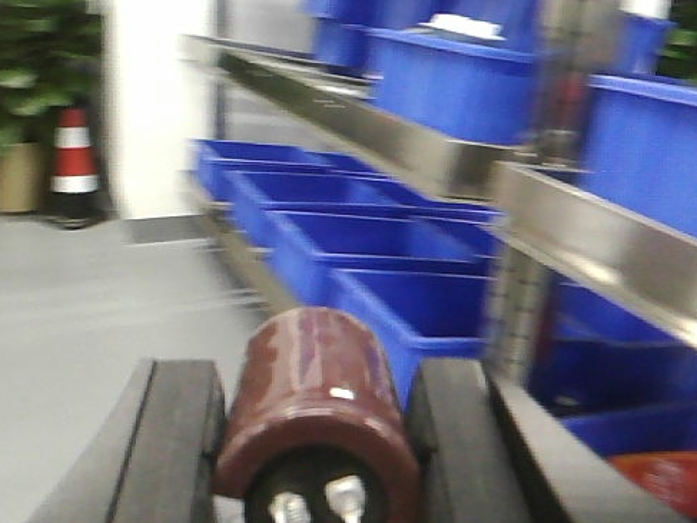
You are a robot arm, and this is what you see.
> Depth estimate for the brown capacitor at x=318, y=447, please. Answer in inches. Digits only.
4.0
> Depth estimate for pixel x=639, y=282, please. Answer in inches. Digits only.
31.3
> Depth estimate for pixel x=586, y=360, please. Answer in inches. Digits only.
55.4
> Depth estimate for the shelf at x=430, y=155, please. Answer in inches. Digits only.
44.8
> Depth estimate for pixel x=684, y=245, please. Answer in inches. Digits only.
28.9
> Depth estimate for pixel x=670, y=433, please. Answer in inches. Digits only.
51.4
